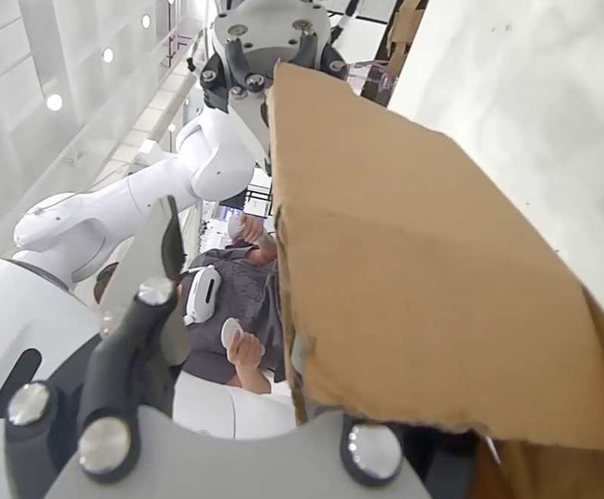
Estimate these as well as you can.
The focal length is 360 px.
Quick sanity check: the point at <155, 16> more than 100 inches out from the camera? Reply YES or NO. YES
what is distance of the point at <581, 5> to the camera 21.8 centimetres
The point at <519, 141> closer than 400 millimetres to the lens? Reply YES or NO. YES
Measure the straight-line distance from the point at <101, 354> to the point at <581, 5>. 32.1 centimetres
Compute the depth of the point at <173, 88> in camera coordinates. 615.7 centimetres
